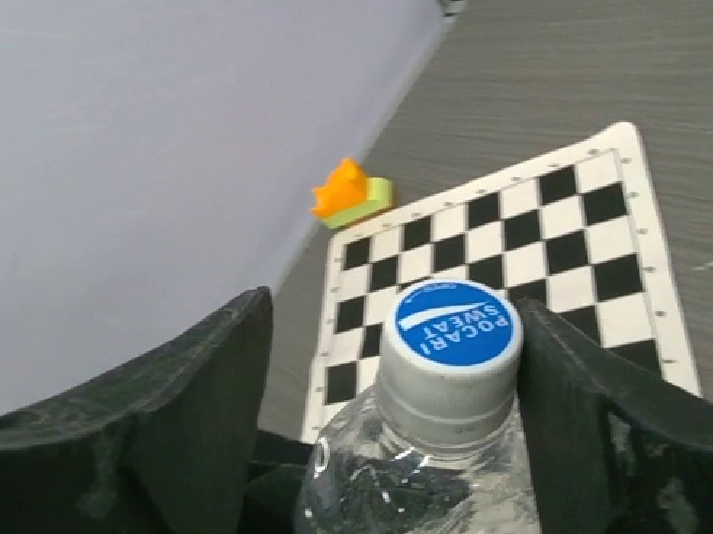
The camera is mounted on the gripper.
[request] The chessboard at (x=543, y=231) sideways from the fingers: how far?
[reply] right 4.9 in
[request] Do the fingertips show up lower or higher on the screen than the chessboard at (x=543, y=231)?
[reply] lower
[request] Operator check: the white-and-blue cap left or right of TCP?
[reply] right
